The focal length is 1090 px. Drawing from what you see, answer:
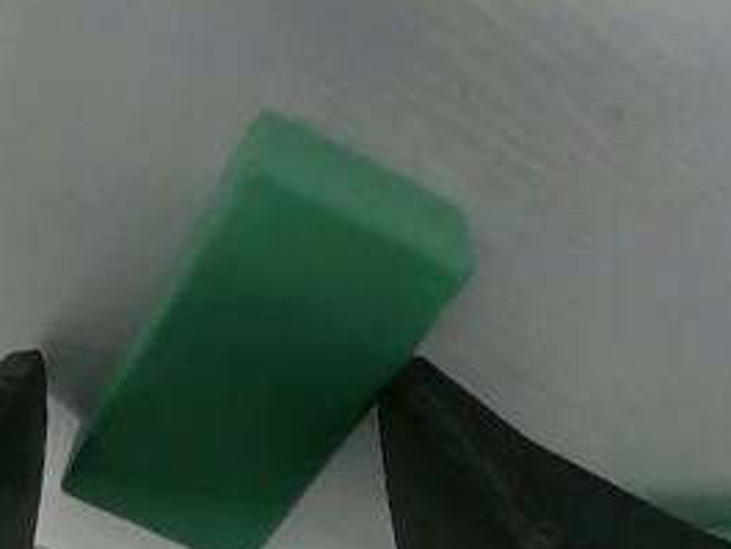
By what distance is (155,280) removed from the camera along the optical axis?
0.463 feet

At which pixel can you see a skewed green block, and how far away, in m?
(271,335), 0.132 m

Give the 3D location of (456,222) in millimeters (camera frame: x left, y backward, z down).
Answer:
(-11, -133, -6)

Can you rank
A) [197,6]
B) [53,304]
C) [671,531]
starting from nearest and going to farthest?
[671,531], [197,6], [53,304]

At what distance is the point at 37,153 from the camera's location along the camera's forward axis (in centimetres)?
13.1

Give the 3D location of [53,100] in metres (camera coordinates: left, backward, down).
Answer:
(0.038, -0.127, -0.021)

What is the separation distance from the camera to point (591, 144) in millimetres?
131

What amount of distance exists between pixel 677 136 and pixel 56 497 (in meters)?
0.10

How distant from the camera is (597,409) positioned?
0.15 meters

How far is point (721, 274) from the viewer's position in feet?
0.46

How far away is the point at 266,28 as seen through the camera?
122 mm

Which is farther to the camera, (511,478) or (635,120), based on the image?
(635,120)

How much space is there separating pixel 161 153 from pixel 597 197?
2.09 inches

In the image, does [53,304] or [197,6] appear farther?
[53,304]

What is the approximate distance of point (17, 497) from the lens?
11.6 centimetres

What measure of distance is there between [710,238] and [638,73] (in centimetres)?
2.5

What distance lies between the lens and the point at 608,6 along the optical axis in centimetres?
12.1

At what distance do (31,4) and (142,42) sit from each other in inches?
0.53
